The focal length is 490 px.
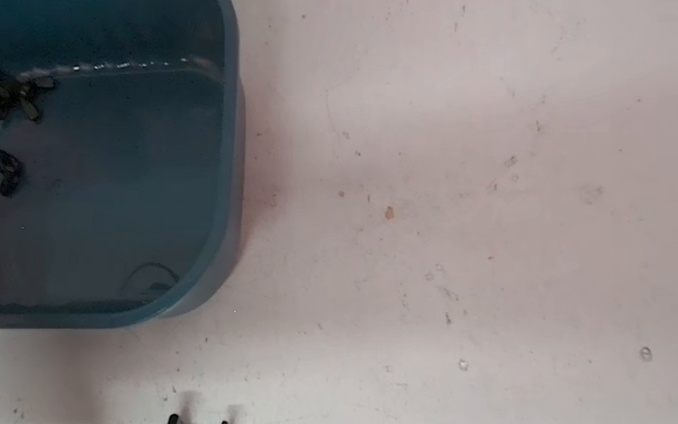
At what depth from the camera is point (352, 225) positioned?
261 millimetres

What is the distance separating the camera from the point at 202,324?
0.250 m

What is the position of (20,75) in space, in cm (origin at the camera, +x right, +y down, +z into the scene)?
(-20.0, -7.9, 29.6)

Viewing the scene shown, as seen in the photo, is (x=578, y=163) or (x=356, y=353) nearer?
(x=356, y=353)

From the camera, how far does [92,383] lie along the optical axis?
243 millimetres

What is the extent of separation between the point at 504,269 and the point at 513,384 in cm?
5.1

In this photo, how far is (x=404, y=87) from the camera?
28.2 centimetres

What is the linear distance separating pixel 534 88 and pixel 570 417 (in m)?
0.154

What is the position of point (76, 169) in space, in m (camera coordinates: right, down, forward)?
(-0.155, -0.023, 0.278)

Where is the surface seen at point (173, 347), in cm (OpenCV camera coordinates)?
(-8.8, 6.7, 24.7)

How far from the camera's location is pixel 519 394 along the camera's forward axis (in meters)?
0.235

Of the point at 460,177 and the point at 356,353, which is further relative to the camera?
the point at 460,177

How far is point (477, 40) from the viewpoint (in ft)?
0.946

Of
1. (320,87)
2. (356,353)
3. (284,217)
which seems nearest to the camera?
(356,353)

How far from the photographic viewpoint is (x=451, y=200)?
0.263 meters

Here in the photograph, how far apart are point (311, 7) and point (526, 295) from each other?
7.46 inches

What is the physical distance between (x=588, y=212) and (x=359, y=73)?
0.441 feet

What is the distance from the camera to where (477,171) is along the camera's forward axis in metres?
0.267

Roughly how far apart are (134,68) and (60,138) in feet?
0.194

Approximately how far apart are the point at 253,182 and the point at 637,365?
0.665 ft

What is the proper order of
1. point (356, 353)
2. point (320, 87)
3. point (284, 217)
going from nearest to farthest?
1. point (356, 353)
2. point (284, 217)
3. point (320, 87)

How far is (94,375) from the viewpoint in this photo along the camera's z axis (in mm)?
244

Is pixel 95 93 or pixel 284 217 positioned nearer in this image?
pixel 284 217
